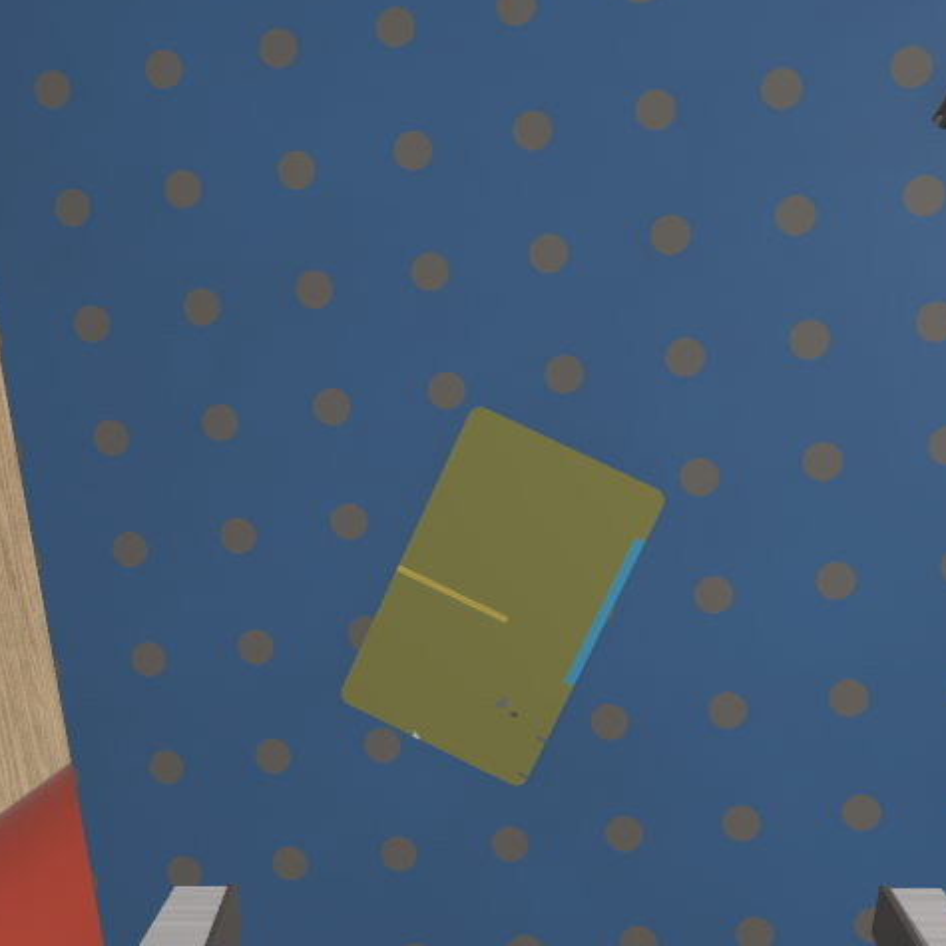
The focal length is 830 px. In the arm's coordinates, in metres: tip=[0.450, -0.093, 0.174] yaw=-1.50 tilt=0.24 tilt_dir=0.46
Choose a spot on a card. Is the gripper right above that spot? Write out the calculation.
Card: at (500, 594)
Going straight down, the gripper lands at: (560, 676)
Offset right in the picture ≈ -0.016 m
Offset up in the picture ≈ 0.021 m
Picture right, in the arm's axes = (cos(yaw), sin(yaw)) = (cos(-1.50), sin(-1.50)) = (0.071, -0.997)
Picture up, in the arm's axes = (-sin(yaw), cos(yaw)) = (0.997, 0.071)
Move = offset right × picture right + offset up × picture up = -0.016 × (0.071, -0.997) + 0.021 × (0.997, 0.071) = (0.020, 0.017) m
Goal = tip + move = (0.450, -0.093) + (0.020, 0.017) = (0.470, -0.076) m
Distance to move = √(0.020² + 0.017²) = 0.026 m
Lined up (within 0.02 m)? 0.026 ≥ 0.02, so no
